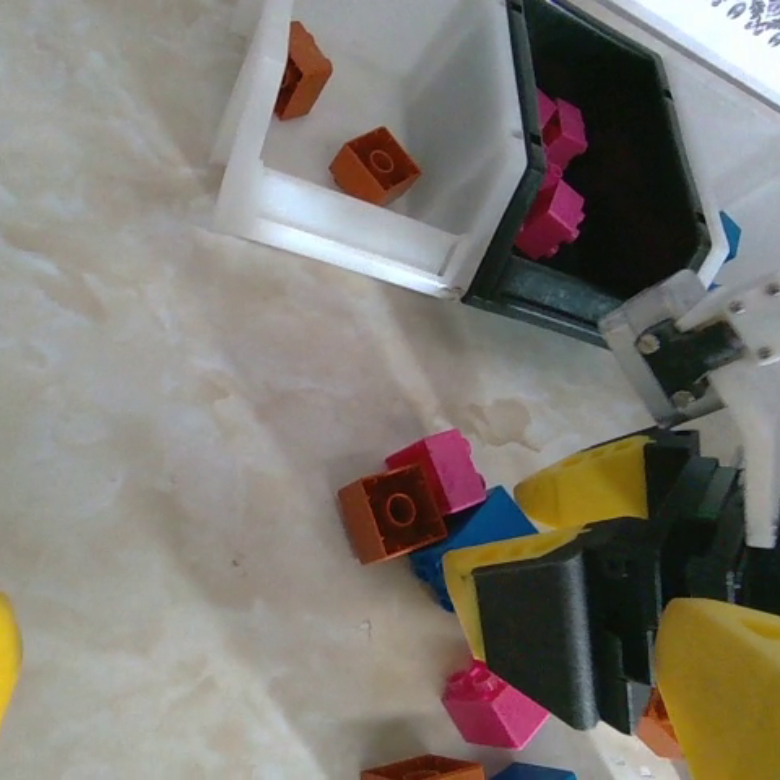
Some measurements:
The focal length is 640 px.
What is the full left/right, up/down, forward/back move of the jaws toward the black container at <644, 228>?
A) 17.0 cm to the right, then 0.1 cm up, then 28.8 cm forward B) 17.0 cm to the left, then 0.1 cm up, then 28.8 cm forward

A) 17.0 cm to the right, then 0.1 cm up, then 28.8 cm forward

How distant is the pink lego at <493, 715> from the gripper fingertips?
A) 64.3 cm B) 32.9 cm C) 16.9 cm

C) 16.9 cm

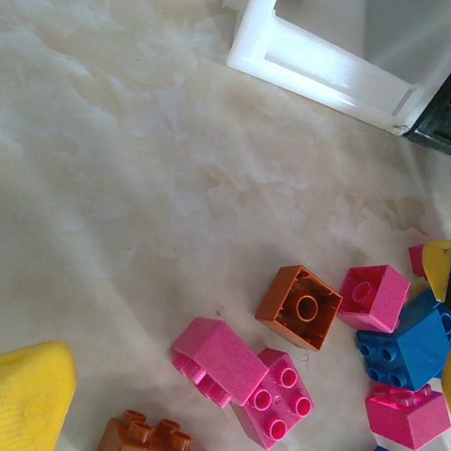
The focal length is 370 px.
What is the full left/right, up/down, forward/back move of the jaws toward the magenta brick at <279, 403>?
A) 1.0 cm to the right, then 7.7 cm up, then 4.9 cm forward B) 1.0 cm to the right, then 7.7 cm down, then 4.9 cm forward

B) 1.0 cm to the right, then 7.7 cm down, then 4.9 cm forward

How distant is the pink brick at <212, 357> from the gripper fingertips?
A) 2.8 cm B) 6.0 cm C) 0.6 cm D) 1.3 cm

B) 6.0 cm

